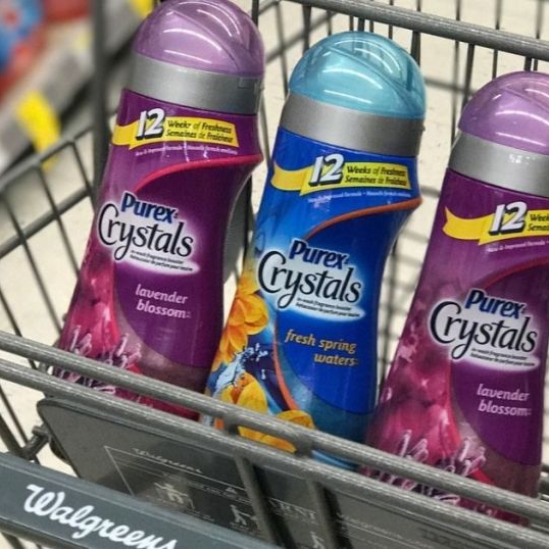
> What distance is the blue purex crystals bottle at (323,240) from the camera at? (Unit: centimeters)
94.1 cm
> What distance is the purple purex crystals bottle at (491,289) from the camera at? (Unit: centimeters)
91.4 cm
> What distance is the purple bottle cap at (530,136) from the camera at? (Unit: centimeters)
88.4 cm
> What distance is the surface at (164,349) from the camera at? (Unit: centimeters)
99.5 cm
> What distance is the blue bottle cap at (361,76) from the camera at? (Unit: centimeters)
91.4 cm
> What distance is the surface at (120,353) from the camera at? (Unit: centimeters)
99.1 cm
